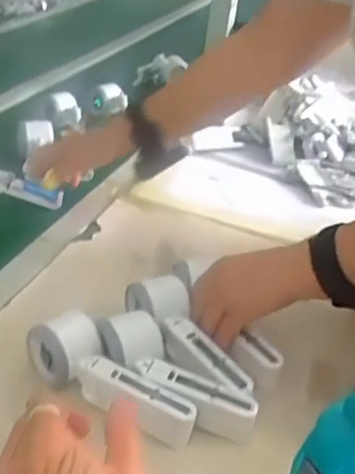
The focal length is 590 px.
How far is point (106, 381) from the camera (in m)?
0.512
